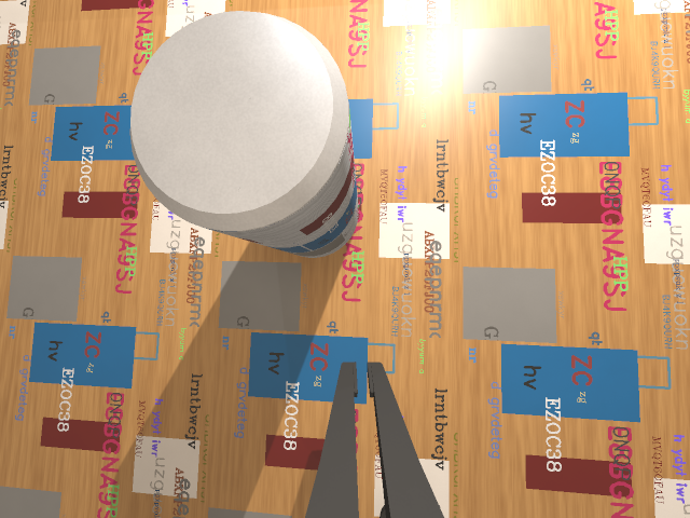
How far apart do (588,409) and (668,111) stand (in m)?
0.21

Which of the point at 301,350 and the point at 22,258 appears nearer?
the point at 301,350

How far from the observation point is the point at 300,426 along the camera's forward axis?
0.18 m

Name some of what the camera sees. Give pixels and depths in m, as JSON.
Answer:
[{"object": "can", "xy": [249, 133], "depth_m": 0.070}]

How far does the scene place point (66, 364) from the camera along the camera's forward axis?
0.20 metres

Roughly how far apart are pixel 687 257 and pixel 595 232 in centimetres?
5.9

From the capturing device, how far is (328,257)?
0.19 metres

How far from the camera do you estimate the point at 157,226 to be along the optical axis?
0.20 meters

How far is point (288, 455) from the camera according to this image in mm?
183

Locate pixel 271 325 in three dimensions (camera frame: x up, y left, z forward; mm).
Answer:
(-49, 54, 190)

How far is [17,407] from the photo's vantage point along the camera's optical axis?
0.20m

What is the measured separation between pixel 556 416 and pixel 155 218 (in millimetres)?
321

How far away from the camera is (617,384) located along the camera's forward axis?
0.557 feet

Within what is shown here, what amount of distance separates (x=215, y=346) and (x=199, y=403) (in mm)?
42

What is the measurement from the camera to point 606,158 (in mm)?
179

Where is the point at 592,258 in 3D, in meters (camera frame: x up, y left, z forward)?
(0.000, -0.169, 0.176)

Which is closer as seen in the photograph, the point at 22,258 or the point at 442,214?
the point at 442,214

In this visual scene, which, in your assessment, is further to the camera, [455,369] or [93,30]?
[93,30]
